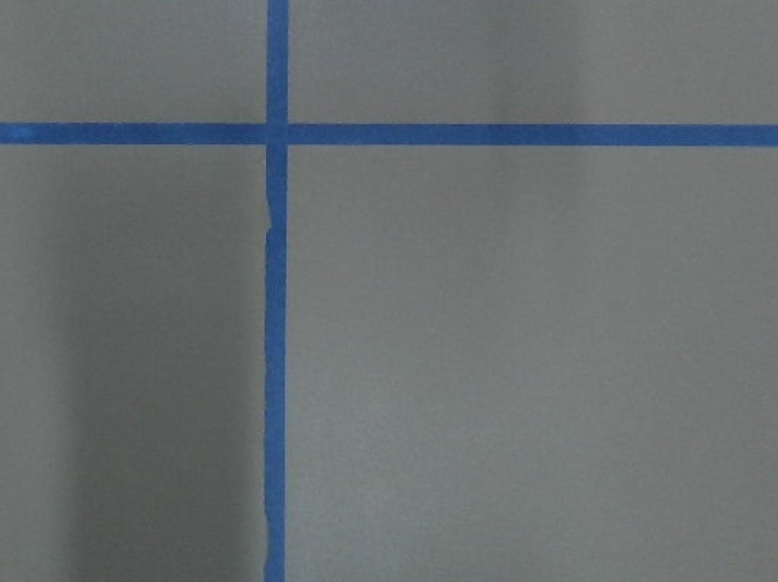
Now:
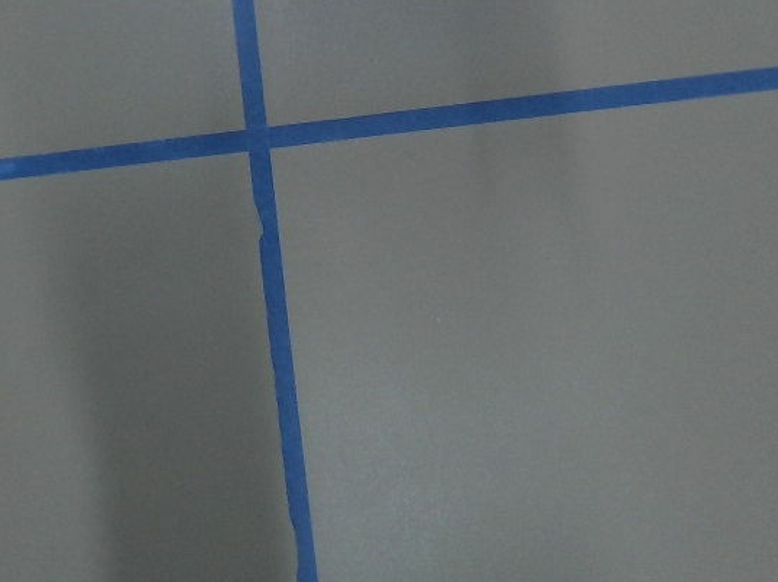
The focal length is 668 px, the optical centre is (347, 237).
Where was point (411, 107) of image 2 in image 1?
[430, 121]
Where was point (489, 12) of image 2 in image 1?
[517, 38]
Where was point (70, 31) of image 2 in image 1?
[102, 4]
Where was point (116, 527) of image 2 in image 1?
[89, 502]
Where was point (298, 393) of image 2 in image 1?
[286, 388]
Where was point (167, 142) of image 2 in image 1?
[186, 126]
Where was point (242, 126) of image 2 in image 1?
[262, 119]
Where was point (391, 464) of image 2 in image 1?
[369, 468]
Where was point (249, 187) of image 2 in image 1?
[262, 179]
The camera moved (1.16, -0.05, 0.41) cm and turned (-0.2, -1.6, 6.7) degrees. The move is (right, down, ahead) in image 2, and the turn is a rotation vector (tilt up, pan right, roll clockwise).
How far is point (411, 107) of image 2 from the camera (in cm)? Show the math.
In image 1: (430, 121)
Lens distortion: small
Corrected for the turn = (430, 121) rotated by (0.2, 1.6, -6.7) degrees = (435, 108)
Disparity in x = 435 - 411 = 24 px
Pixels from centre = 435 - 347 = 88 px
Depth = (focal length * move right - pixels from centre * move ahead) / disparity = (668 * 1.16 - 88 * 0.41) / 24 = (774.88 - 36.08) / 24 = 738.8 / 24 = 30.8 cm
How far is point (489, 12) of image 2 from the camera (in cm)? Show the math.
In image 1: (517, 38)
Lens distortion: small
Corrected for the turn = (517, 38) rotated by (0.2, 1.6, -6.7) degrees = (512, 14)
Disparity in x = 512 - 489 = 23 px
Pixels from centre = 512 - 347 = 165 px
Depth = (focal length * move right - pixels from centre * move ahead) / disparity = (668 * 1.16 - 165 * 0.41) / 23 = (774.88 - 67.65) / 23 = 707.23 / 23 = 30.7 cm
